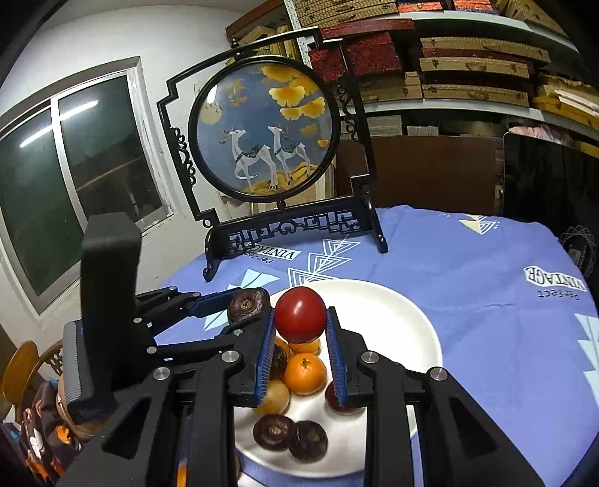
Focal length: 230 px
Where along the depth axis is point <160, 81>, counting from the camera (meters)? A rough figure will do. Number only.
0.89
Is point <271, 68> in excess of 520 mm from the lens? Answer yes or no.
No
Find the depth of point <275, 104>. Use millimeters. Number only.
362
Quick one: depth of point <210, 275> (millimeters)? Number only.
480
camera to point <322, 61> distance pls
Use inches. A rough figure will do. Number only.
31
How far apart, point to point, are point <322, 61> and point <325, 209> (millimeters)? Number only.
886
